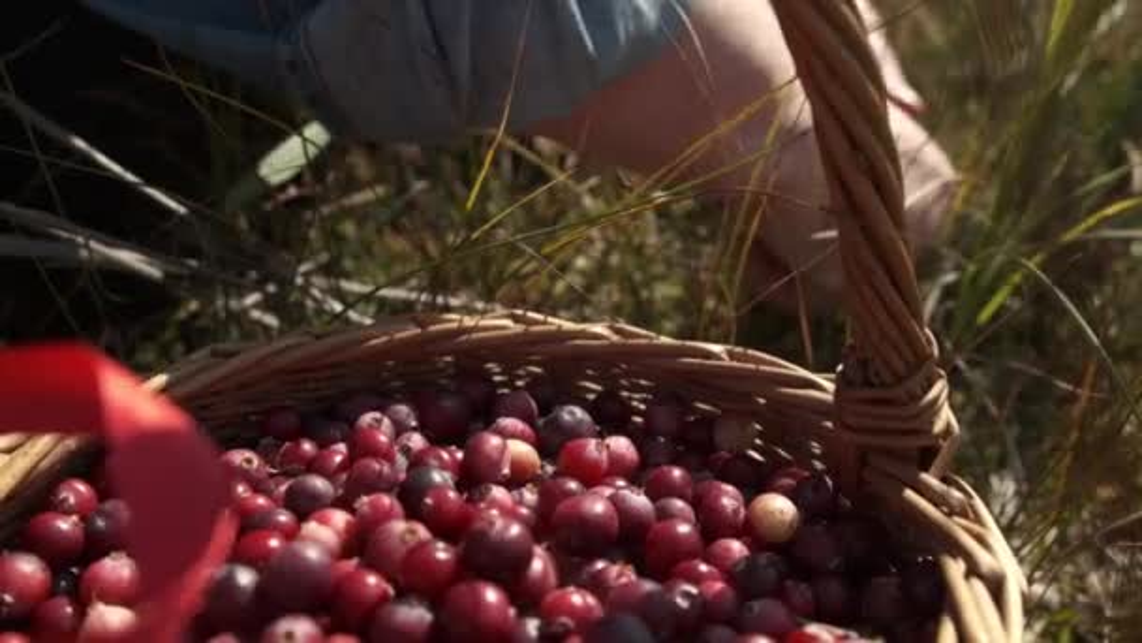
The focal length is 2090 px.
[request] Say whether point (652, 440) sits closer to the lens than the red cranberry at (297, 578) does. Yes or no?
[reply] no
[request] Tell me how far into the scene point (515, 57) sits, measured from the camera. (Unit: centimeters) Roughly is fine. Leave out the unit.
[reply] 49
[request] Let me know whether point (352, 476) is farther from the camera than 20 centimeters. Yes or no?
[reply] yes
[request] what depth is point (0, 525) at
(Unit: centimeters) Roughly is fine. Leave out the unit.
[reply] 42
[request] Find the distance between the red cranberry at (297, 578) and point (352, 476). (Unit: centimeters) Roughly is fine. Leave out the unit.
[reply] 4
